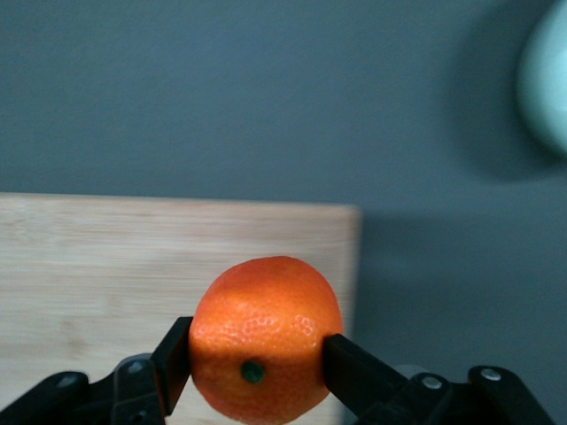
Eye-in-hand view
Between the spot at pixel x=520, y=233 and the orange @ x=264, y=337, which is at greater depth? The spot at pixel x=520, y=233 is deeper.
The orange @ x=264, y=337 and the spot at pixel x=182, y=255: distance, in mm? The distance is about 144 mm.
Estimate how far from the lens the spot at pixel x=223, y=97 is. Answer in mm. Roughly 243 mm.
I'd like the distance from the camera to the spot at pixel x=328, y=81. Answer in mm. Looks like 244 mm.
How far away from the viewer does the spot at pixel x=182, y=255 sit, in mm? I'd estimate 253 mm.
